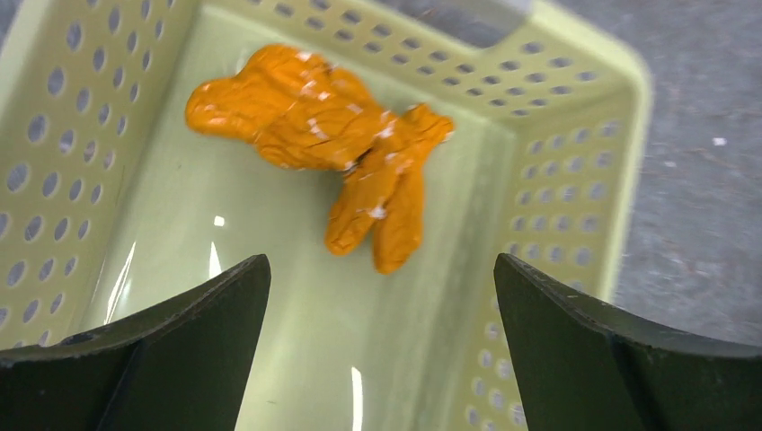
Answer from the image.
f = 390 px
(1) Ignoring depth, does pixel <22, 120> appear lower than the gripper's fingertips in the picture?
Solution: No.
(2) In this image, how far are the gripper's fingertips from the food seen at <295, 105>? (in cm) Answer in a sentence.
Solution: The Euclidean distance from the gripper fingertips to the food seen at <295, 105> is 8.7 cm.
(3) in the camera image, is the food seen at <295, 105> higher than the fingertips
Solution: Yes.
